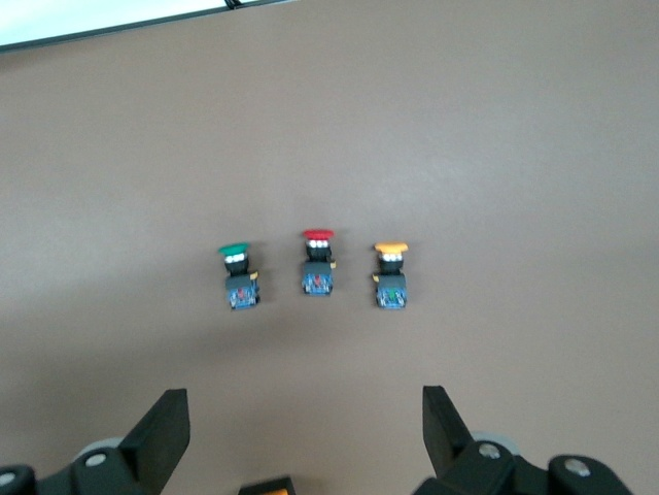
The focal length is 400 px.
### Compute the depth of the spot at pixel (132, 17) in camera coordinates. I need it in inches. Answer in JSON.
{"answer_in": 19.1}

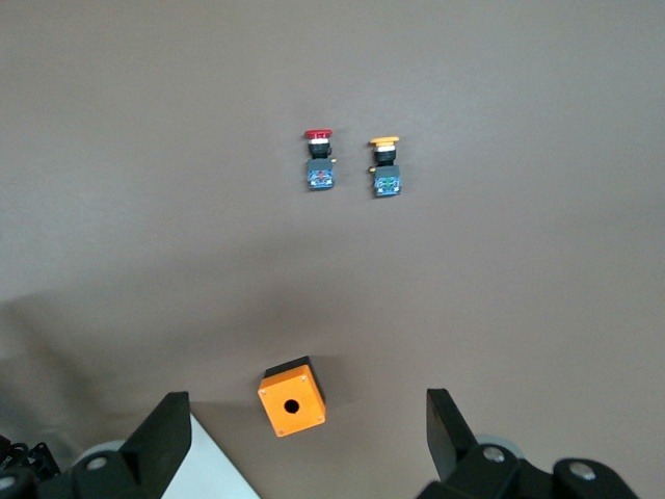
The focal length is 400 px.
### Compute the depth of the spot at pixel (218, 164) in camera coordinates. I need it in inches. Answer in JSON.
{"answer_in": 22.2}

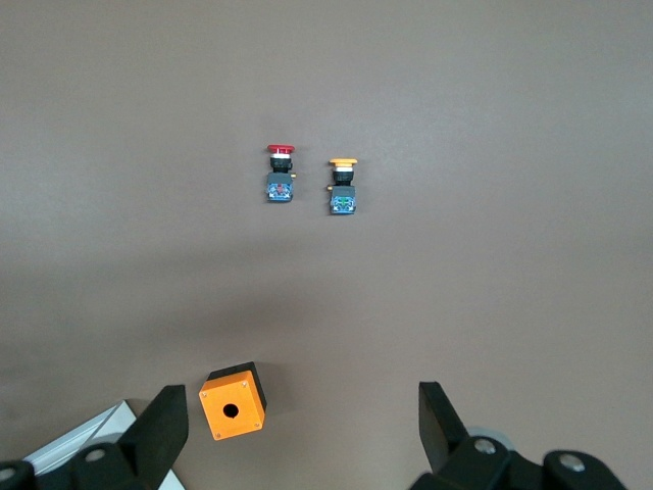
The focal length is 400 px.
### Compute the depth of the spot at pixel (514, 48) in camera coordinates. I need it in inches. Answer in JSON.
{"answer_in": 22.0}

